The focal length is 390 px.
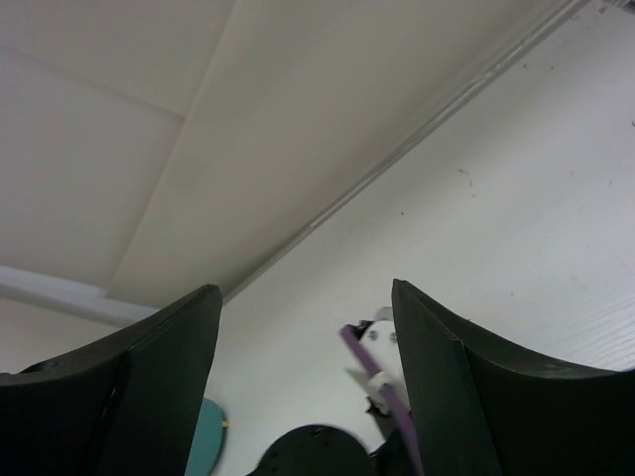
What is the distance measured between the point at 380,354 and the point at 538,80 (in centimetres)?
49.1

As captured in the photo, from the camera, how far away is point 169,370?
0.324ft

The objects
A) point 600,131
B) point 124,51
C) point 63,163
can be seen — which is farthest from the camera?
point 63,163

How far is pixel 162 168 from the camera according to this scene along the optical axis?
677 mm

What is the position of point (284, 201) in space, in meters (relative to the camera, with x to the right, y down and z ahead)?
(-0.069, -0.076, 0.767)

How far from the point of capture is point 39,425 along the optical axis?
2.15 inches

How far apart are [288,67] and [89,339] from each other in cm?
78.0

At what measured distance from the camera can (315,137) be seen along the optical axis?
2.162 feet

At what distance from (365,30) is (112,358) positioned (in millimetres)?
569

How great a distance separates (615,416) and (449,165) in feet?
1.88

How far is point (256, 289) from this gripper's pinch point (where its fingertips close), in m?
0.70

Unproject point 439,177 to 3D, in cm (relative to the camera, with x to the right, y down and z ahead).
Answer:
(17.8, -9.5, 58.3)

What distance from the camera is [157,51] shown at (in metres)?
0.52

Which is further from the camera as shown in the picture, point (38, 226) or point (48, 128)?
point (38, 226)

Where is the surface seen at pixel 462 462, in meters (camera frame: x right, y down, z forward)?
(0.029, 0.045, 0.078)

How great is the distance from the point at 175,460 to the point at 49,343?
95.3 cm

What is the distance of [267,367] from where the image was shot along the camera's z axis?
68.5 centimetres

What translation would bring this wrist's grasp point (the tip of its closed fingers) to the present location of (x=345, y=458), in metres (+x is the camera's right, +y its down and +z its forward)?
(0.017, 0.076, 0.021)

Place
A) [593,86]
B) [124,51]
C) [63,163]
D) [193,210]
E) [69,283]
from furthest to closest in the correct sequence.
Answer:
[69,283]
[193,210]
[63,163]
[124,51]
[593,86]

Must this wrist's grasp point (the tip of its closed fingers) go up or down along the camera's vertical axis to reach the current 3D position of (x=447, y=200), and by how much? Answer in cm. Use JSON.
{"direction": "up", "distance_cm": 7.5}

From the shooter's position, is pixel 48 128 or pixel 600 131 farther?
pixel 48 128

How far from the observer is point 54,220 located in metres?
0.76

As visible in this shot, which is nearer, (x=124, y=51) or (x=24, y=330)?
(x=124, y=51)

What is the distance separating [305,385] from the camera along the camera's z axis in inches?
23.39

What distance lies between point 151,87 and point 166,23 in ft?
0.31

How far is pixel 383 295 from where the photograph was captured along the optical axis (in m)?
0.56

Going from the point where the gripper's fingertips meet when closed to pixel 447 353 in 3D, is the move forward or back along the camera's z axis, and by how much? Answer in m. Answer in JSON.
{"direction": "back", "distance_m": 0.064}
